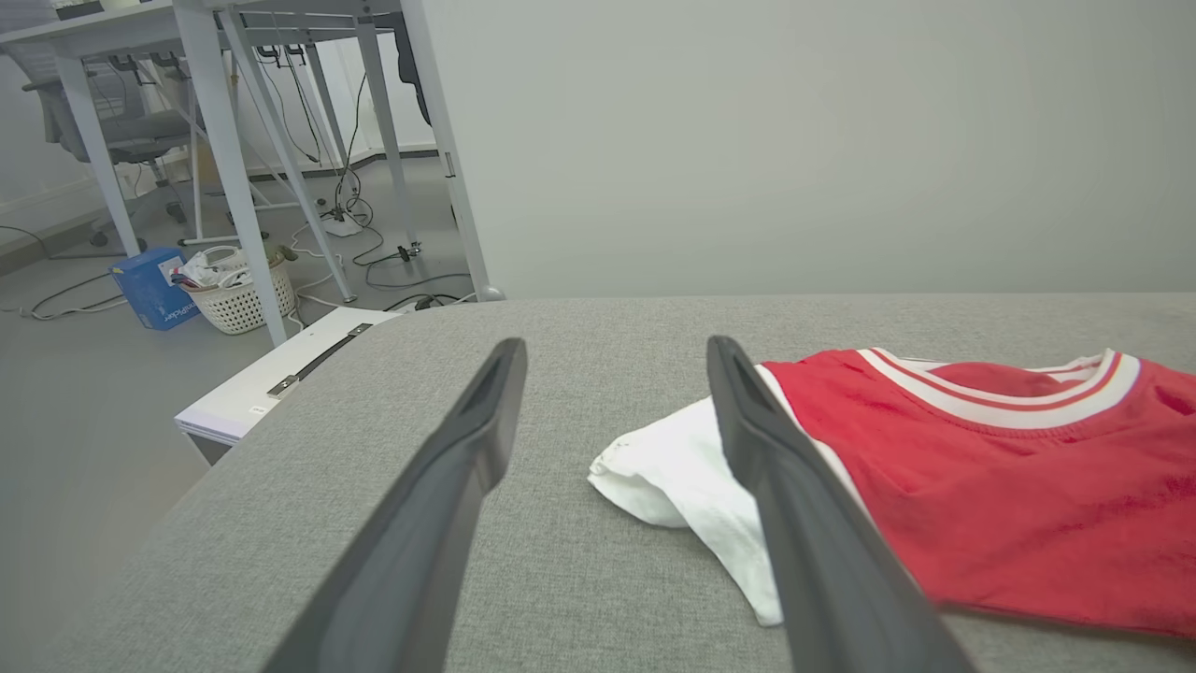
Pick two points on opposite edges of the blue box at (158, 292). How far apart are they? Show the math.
Real span ~ 21.1 cm
Opposite edges: (142, 253), (173, 326)
Span in the image = sqrt((173 - 142)**2 + (326 - 253)**2) = 79 px
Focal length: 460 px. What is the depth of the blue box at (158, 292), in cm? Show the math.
Depth = focal length * real span / span in the image = 460 * 21.1 / 79 = 122.9 cm
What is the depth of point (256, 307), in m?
1.176
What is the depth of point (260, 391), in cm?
67.3
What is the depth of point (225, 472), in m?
0.299
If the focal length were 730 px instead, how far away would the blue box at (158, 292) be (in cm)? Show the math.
Depth = focal length * real span / span in the image = 730 * 21.1 / 79 = 195.0 cm
